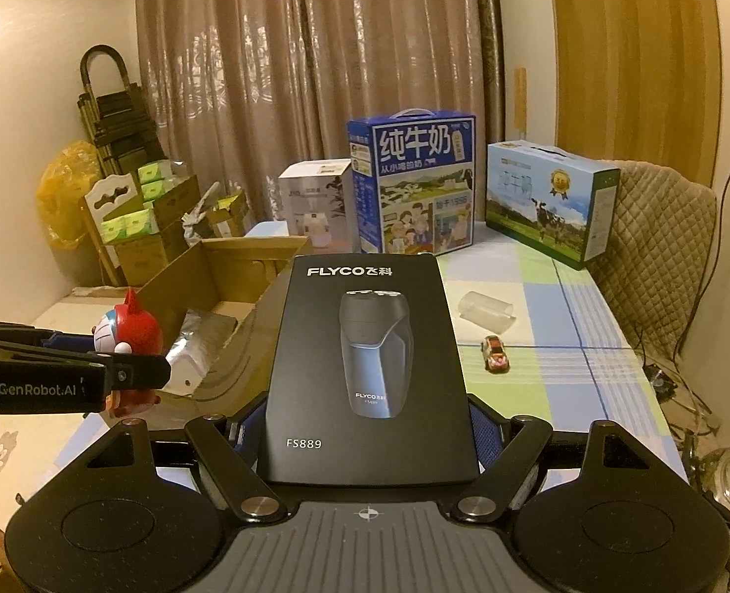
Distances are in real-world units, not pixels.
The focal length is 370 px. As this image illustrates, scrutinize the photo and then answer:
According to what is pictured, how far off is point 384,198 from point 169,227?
1.027 m

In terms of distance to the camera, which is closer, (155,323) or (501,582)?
(501,582)

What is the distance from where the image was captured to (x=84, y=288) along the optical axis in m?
1.410

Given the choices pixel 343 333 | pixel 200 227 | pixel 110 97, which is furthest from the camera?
pixel 110 97

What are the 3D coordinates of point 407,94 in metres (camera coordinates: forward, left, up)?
(1.479, -0.190, 0.914)

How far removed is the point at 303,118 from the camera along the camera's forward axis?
1577 mm

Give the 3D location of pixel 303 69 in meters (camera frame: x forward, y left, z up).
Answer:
(1.428, 0.278, 1.027)

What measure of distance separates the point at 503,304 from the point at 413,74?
4.328ft

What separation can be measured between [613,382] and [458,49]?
4.773 ft

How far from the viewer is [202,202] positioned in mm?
1320

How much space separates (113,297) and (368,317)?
1567 millimetres

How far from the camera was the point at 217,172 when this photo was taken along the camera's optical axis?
1.829 metres

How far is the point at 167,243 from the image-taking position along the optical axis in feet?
4.129

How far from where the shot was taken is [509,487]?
0.195ft

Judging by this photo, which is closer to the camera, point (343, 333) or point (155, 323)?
point (343, 333)

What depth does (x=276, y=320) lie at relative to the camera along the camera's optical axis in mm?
445

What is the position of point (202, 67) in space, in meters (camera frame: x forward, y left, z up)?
(1.507, 0.838, 1.193)

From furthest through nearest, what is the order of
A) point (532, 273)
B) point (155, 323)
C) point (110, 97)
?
point (110, 97), point (532, 273), point (155, 323)

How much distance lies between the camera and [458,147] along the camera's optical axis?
632 millimetres

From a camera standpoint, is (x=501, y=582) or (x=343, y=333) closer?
(x=501, y=582)

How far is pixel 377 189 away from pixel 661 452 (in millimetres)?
576

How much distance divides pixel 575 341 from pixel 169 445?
1.788ft

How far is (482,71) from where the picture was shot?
1.282m
